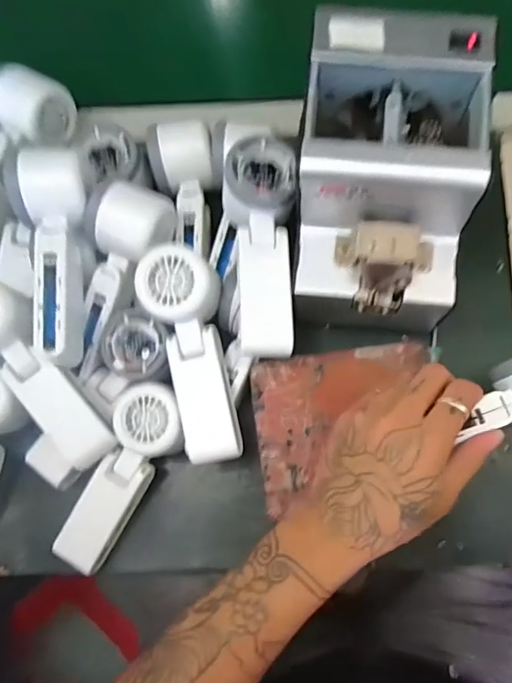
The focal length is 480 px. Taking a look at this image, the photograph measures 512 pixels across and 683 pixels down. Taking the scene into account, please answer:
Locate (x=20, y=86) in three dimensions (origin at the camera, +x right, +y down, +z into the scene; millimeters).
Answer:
(-205, -220, 480)

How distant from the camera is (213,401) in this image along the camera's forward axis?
1.224 ft

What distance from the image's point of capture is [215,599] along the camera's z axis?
30.1cm

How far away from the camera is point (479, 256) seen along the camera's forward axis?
0.447 m

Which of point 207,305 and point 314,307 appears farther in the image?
point 314,307

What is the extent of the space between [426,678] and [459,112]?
20.74 inches

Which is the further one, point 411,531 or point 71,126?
point 71,126

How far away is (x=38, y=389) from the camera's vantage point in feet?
1.342

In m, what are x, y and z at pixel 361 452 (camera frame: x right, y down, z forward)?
(0.067, 0.071, 0.291)

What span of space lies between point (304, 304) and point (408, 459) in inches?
8.71

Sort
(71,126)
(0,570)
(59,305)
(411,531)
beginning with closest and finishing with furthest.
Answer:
(411,531) → (59,305) → (0,570) → (71,126)

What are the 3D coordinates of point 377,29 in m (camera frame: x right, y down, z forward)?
(0.083, -0.205, 0.343)

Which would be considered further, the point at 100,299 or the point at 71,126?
the point at 71,126

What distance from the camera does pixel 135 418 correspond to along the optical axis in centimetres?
38.6

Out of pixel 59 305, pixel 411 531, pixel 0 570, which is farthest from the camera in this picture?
pixel 0 570

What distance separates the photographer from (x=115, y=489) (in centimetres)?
39.2

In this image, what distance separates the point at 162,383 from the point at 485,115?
0.977 feet

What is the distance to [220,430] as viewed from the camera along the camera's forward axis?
0.369 metres

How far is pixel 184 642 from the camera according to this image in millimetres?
288

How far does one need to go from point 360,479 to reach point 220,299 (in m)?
0.196

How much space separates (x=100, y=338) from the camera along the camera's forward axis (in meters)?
0.410

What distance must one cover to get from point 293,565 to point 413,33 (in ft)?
1.174

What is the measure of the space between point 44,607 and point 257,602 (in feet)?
3.096
